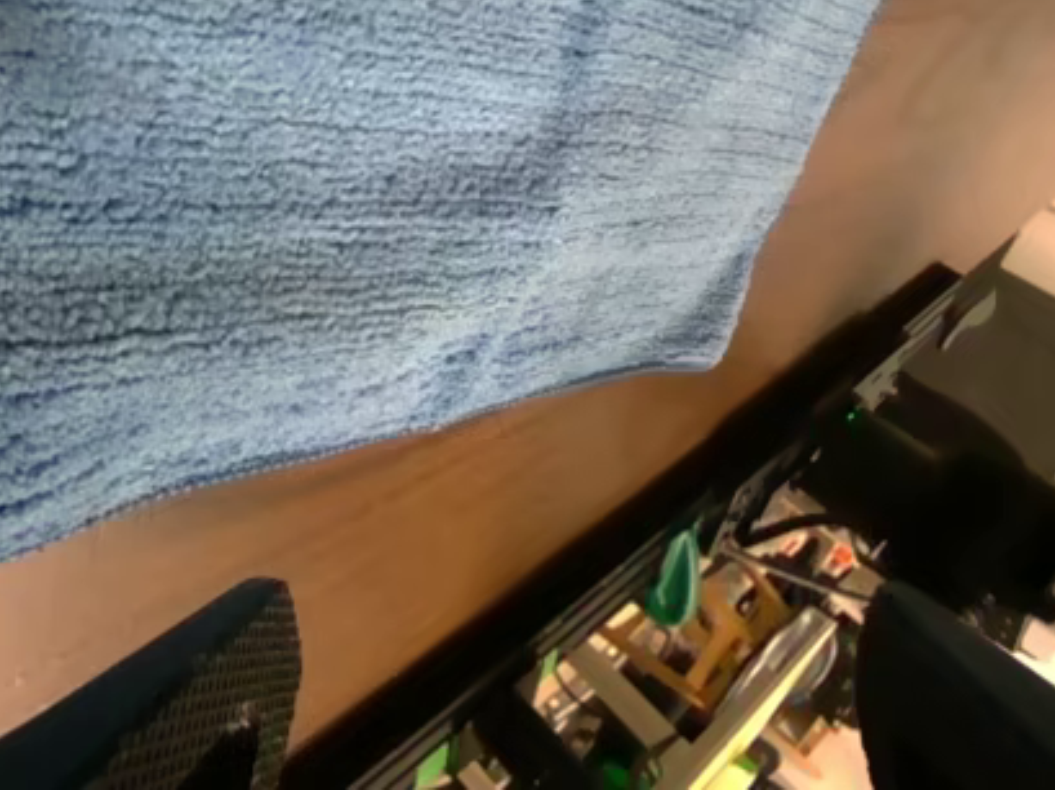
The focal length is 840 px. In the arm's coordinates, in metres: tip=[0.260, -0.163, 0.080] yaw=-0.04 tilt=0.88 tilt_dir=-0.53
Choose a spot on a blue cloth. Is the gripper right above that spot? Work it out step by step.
Blue cloth: at (266, 161)
Spot straight below the gripper: (159, 241)
Error right in the picture ≈ 0.023 m
Error up in the picture ≈ 0.004 m
Picture right, in the arm's axes = (cos(yaw), sin(yaw)) = (cos(-0.04), sin(-0.04)) = (0.999, -0.040)
Picture up, in the arm's axes = (-sin(yaw), cos(yaw)) = (0.040, 0.999)
Move = error right × picture right + error up × picture up = 0.023 × (0.999, -0.040) + 0.004 × (0.040, 0.999) = (0.023, 0.003) m
Goal = tip + move = (0.260, -0.163) + (0.023, 0.003) = (0.283, -0.160) m
Length of the move = √(0.023² + 0.003²) = 0.023 m
Lined up (within 0.02 m)? 0.023 ≥ 0.02, so no
